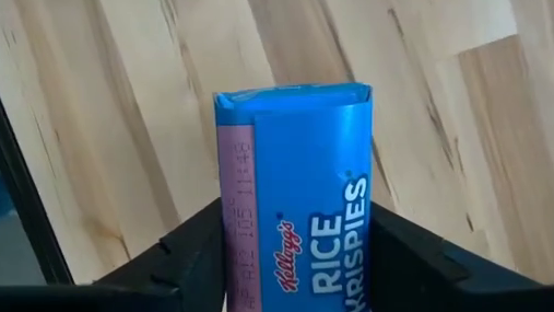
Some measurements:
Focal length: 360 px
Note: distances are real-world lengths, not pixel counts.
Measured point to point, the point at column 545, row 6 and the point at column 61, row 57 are 287 mm apart.
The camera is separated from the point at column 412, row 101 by 205 mm.
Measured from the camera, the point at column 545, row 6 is 189 mm away.
